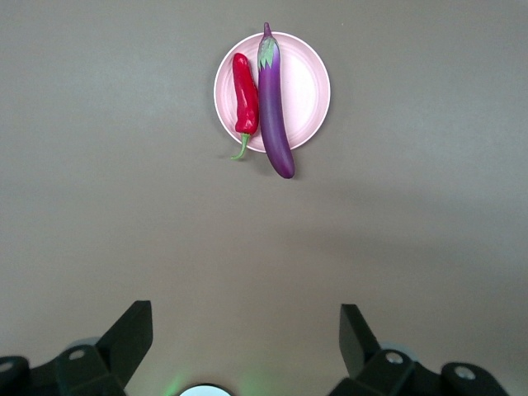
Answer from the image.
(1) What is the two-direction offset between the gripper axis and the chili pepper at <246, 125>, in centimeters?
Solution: 2.5 cm left, 15.7 cm up
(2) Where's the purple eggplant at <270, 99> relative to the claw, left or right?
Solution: right
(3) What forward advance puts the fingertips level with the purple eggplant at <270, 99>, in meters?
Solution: ~0.368 m
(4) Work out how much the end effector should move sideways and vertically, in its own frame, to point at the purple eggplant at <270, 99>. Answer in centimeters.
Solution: 1.5 cm right, 19.5 cm up
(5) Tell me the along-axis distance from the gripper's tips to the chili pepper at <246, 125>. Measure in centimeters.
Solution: ~39.8 cm
